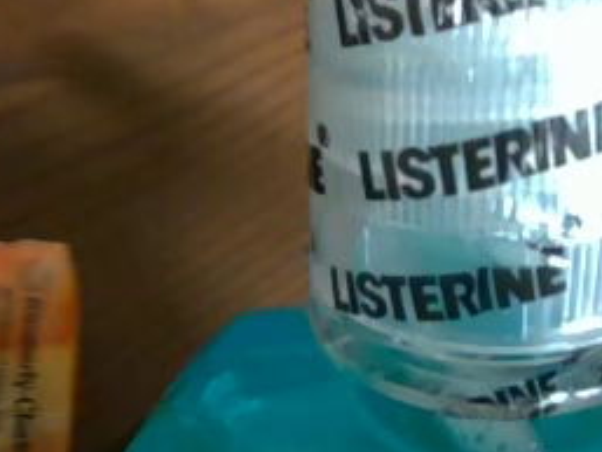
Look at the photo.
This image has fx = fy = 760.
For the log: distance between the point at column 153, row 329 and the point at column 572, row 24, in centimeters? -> 11.4 cm
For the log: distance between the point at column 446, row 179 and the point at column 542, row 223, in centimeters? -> 1.0 cm
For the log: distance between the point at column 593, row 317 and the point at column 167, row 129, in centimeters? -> 11.6 cm
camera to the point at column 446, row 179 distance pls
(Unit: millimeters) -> 69 mm
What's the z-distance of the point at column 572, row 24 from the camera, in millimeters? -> 63 mm
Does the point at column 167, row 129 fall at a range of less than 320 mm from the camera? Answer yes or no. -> yes
